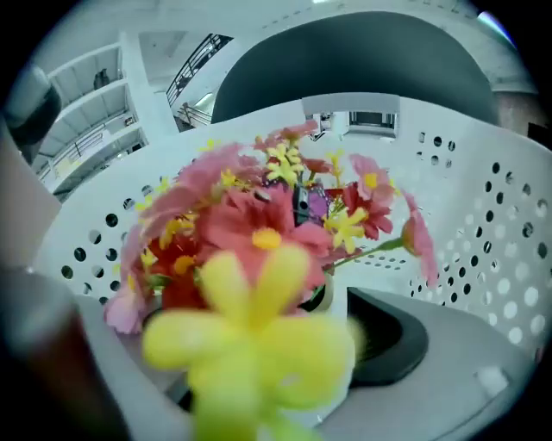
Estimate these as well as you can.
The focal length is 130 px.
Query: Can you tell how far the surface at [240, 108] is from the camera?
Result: ~17.3 centimeters
